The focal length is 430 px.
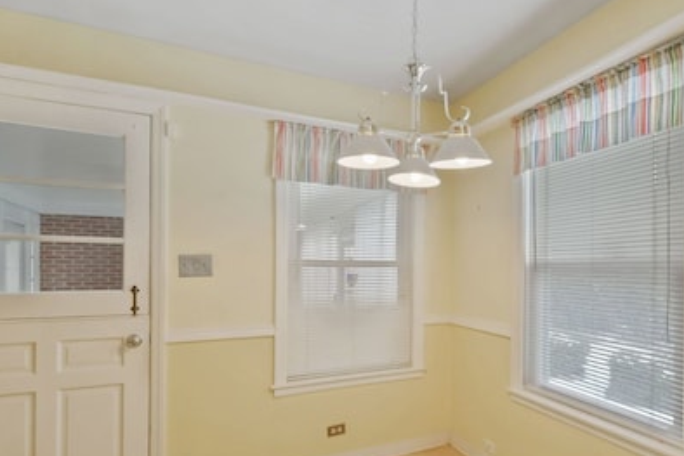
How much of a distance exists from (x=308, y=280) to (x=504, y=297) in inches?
52.0

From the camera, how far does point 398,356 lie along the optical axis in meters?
3.12

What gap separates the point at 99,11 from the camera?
2.60m

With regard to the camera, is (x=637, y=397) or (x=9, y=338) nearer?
(x=637, y=397)

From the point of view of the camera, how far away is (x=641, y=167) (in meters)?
1.87

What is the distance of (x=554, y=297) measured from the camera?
2335 millimetres

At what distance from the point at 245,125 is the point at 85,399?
1794mm

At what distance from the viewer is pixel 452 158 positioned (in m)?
1.58

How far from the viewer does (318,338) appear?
2.96 metres

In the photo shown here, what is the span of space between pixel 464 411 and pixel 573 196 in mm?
1768

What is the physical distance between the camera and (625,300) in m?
1.88

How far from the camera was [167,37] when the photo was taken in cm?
280

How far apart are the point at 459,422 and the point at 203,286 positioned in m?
2.06

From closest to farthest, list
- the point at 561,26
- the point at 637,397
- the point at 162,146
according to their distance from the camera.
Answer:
the point at 637,397 → the point at 561,26 → the point at 162,146

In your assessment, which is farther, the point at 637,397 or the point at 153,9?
the point at 153,9

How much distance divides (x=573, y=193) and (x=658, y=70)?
0.70 meters

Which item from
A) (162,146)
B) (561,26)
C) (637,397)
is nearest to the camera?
(637,397)

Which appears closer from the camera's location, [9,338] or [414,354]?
[9,338]

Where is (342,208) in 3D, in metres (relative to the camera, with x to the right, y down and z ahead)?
(0.04, -0.11, 3.08)

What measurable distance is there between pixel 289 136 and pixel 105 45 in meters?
1.04

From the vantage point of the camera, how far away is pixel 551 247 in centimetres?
238

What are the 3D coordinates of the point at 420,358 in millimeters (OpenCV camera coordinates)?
(615, 997, 3126)

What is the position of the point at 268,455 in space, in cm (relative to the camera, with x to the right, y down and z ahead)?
(-46, 148, 274)
